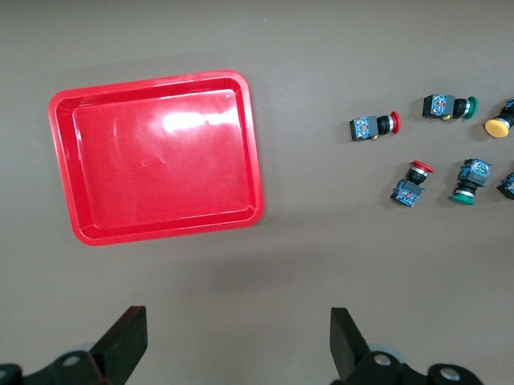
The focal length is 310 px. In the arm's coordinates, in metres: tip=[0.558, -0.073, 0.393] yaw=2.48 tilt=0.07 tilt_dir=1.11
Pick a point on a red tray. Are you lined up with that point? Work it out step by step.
Red tray: pixel (157, 156)
Where the gripper would land: (250, 198)
Error right in the picture ≈ -0.162 m
Error up in the picture ≈ 0.075 m
Picture right, in the arm's axes = (cos(yaw), sin(yaw)) = (cos(2.48), sin(2.48)) = (-0.789, 0.614)
Picture up, in the arm's axes = (-sin(yaw), cos(yaw)) = (-0.614, -0.789)
Move = error right × picture right + error up × picture up = -0.162 × (-0.789, 0.614) + 0.075 × (-0.614, -0.789) = (0.082, -0.159) m
Goal = tip + move = (0.558, -0.073) + (0.082, -0.159) = (0.640, -0.232) m
Length of the move = √(0.082² + (-0.159)²) = 0.179 m
Lined up (within 0.02 m)? 0.179 ≥ 0.02, so no
